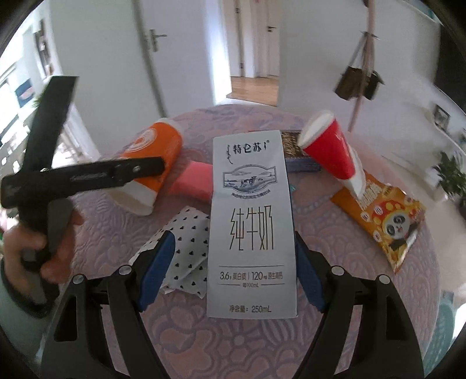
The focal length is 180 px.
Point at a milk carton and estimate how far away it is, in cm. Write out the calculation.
Location: (250, 221)
Opposite edges: (210, 226), (293, 224)
Size in the image = sqrt((293 - 210)**2 + (226 - 224)**2) = 83 px
Actual size ~ 5.2 cm
Depth = focal length * actual size / size in the image = 180 * 5.2 / 83 = 11.3 cm
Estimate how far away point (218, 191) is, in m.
0.123
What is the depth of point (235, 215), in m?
0.113
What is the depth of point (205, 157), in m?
0.229
